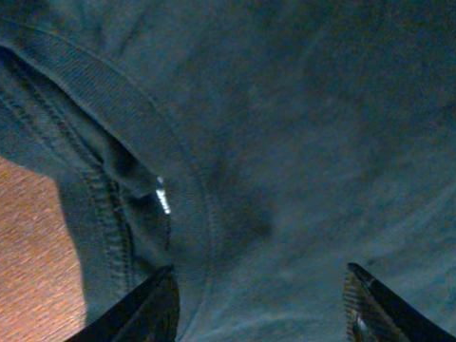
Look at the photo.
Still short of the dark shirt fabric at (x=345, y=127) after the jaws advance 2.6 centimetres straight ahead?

yes

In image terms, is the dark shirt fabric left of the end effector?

no

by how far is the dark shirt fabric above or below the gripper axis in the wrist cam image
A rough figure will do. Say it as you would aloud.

up three centimetres

